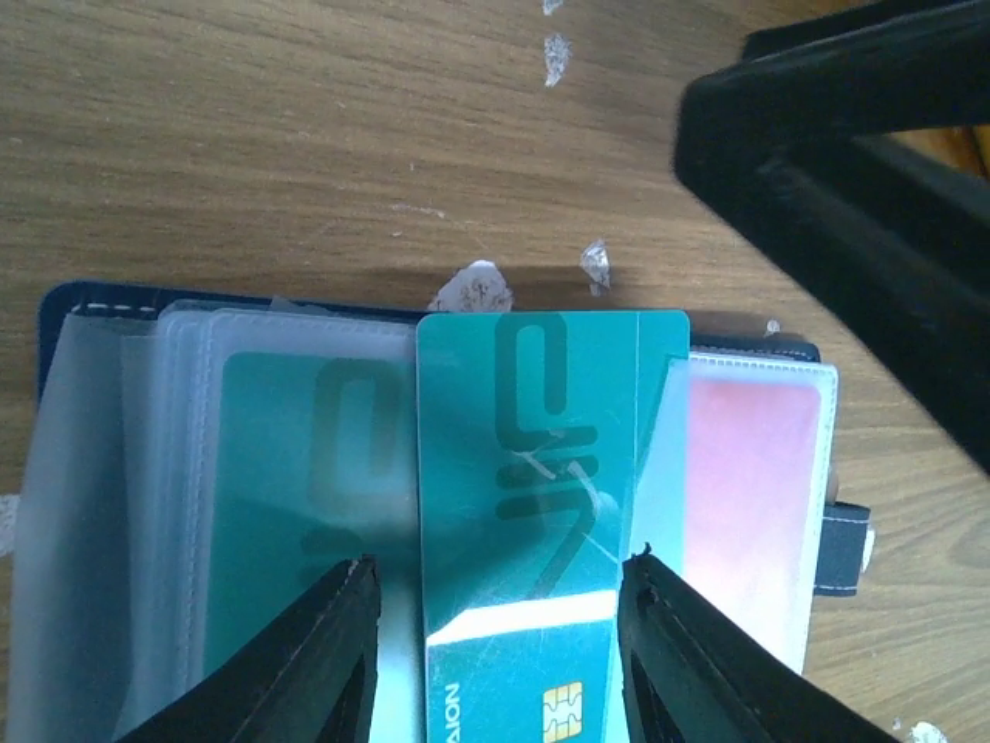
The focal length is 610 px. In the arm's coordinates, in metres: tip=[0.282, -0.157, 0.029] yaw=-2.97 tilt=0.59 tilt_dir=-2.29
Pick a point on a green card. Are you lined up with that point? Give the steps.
Green card: pixel (534, 465)
Where the gripper would land: (477, 578)
Gap right in the image ≈ 0.010 m
Gap up in the image ≈ 0.019 m
Image right, in the arm's axes = (cos(yaw), sin(yaw)) = (cos(-2.97), sin(-2.97)) = (-0.985, -0.171)
Image up, in the arm's axes = (-sin(yaw), cos(yaw)) = (0.171, -0.985)
Move = gap right × image right + gap up × image up = 0.010 × (-0.985, -0.171) + 0.019 × (0.171, -0.985) = (-0.007, -0.020) m
Goal = tip + move = (0.282, -0.157) + (-0.007, -0.020) = (0.275, -0.177) m
Distance to move = √((-0.007)² + (-0.020)²) = 0.021 m
Lined up (within 0.02 m)? 0.021 ≥ 0.02, so no
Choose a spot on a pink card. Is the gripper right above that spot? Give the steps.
Pink card: pixel (751, 480)
Where the gripper would land: (477, 578)
Gap right in the image ≈ 0.061 m
Gap up in the image ≈ 0.009 m
Image right, in the arm's axes = (cos(yaw), sin(yaw)) = (cos(-2.97), sin(-2.97)) = (-0.985, -0.171)
Image up, in the arm's axes = (-sin(yaw), cos(yaw)) = (0.171, -0.985)
Move = gap right × image right + gap up × image up = 0.061 × (-0.985, -0.171) + 0.009 × (0.171, -0.985) = (-0.059, -0.019) m
Goal = tip + move = (0.282, -0.157) + (-0.059, -0.019) = (0.223, -0.176) m
Distance to move = √((-0.059)² + (-0.019)²) = 0.062 m
Lined up (within 0.02 m)? 0.062 ≥ 0.02, so no
